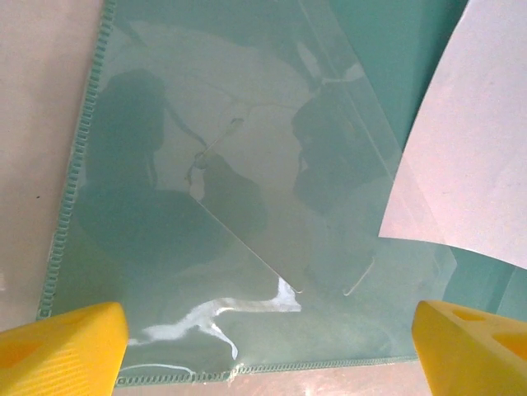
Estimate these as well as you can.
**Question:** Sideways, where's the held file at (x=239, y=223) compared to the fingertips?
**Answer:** left by 1.1 cm

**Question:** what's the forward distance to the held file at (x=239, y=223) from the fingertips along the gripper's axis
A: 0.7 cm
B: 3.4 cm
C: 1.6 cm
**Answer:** B: 3.4 cm

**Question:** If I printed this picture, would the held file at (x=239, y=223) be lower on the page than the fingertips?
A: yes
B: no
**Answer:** B: no

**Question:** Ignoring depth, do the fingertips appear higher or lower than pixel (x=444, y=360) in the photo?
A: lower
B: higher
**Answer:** B: higher

